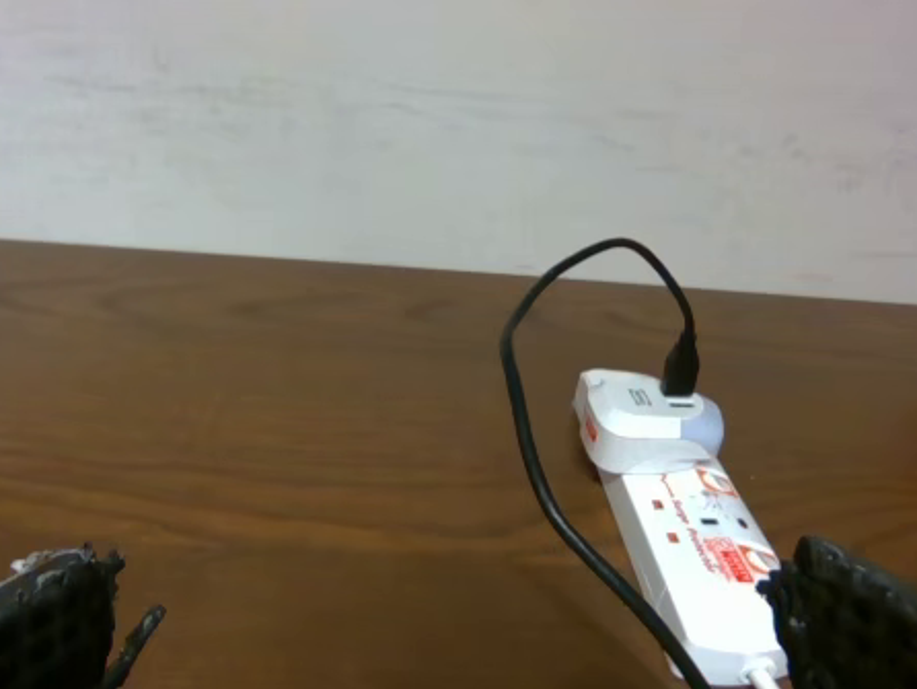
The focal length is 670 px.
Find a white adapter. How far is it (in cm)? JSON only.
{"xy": [650, 432], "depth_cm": 34.3}
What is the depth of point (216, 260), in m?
0.604
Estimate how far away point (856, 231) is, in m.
0.618
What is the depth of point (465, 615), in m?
0.290
